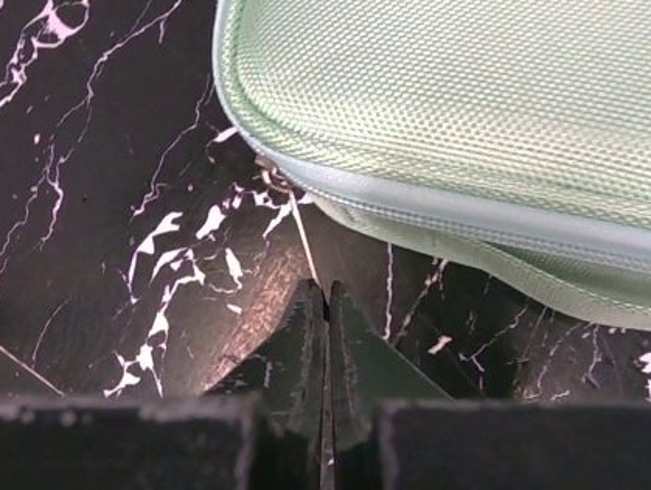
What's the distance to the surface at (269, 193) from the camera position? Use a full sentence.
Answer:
Looking through the camera, the surface at (269, 193) is about 9.4in away.
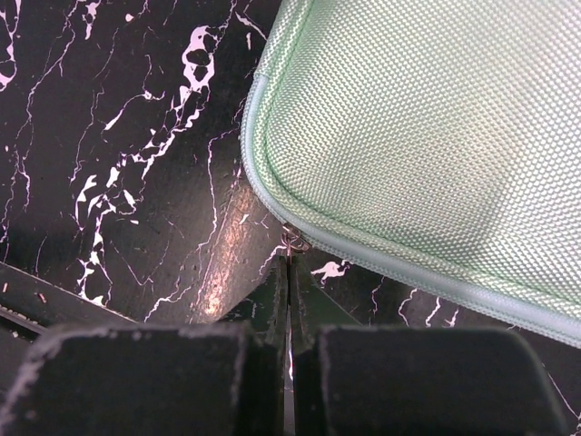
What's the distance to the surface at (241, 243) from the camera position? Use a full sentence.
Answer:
Looking through the camera, the surface at (241, 243) is about 8.9in away.
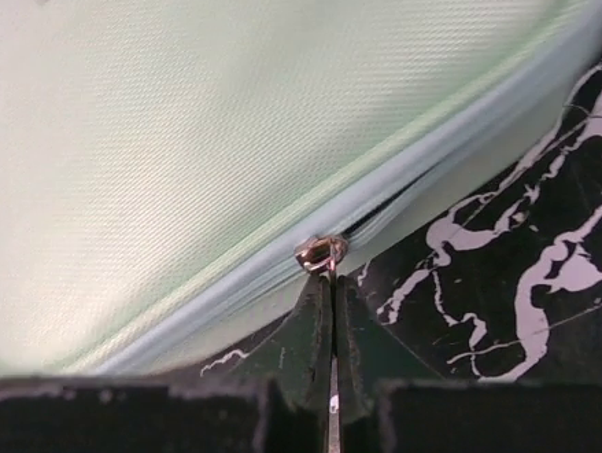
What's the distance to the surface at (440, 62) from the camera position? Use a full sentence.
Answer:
Looking through the camera, the surface at (440, 62) is about 5.0in away.
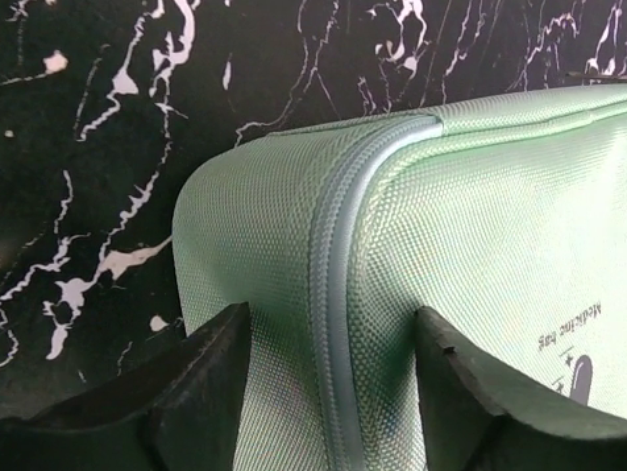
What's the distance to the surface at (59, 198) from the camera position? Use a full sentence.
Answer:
Looking through the camera, the surface at (59, 198) is about 6.4in away.
